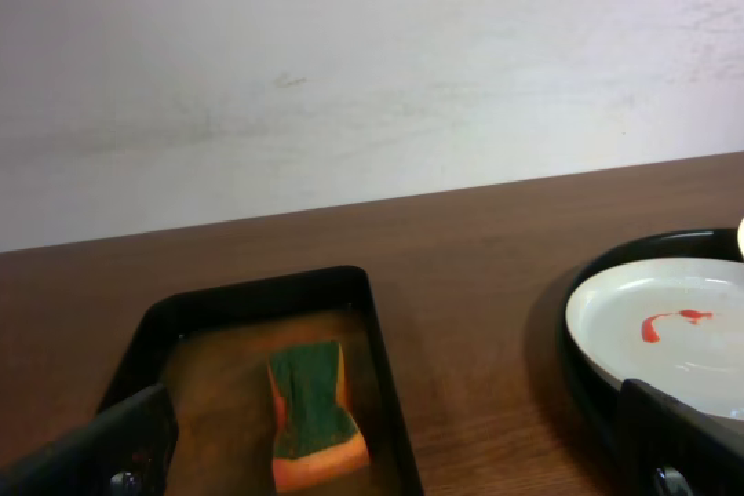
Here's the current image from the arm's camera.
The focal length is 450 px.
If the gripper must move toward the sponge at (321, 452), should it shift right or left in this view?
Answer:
left
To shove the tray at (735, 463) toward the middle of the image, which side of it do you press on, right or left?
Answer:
right
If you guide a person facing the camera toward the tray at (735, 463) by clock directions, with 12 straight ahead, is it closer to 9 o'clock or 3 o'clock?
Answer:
9 o'clock
